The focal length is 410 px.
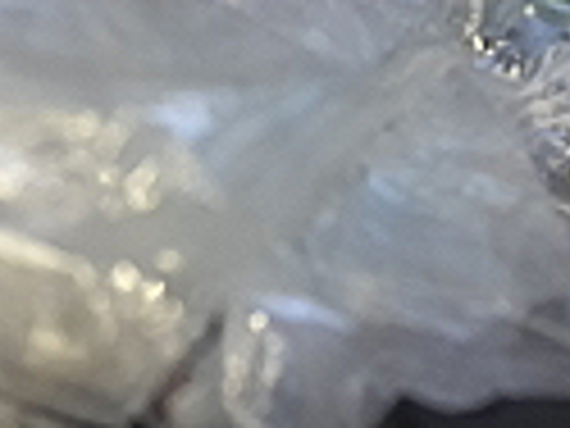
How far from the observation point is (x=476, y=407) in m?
0.08

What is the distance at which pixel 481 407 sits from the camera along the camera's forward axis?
0.271ft

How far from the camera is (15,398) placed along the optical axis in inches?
4.13

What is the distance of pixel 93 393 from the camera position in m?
0.11

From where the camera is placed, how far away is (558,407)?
82 mm

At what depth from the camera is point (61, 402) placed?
0.10m

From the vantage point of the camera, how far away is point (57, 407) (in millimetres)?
104

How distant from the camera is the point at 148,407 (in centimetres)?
10.9

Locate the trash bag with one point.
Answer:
(367,229)
